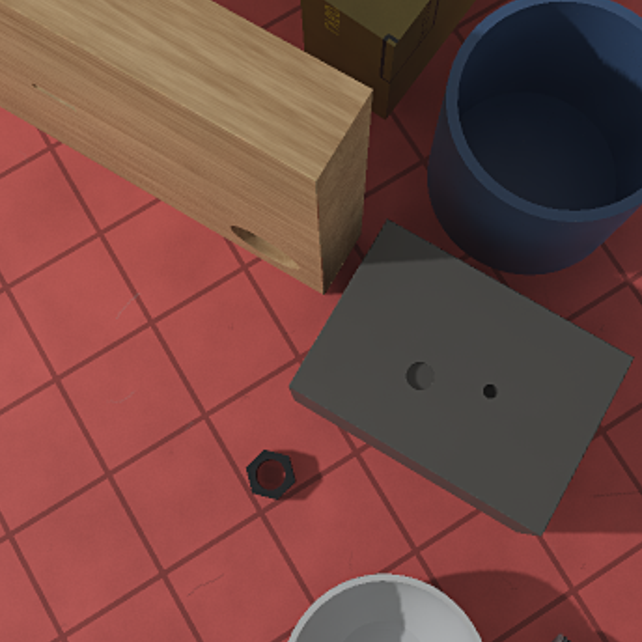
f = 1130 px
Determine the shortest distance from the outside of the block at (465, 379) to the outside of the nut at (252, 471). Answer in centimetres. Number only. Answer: 2.2
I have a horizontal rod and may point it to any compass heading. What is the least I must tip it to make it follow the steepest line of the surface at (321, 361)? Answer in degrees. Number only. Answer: 0
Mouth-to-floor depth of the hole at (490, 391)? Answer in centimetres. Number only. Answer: 0.8
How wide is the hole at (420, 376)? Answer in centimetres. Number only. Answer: 1.1
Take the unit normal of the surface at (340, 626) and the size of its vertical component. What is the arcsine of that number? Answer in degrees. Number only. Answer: 45
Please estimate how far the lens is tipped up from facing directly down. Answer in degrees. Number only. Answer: 9
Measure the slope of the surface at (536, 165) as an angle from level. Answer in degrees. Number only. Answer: 0
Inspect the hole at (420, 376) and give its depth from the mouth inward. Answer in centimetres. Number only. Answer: 0.3
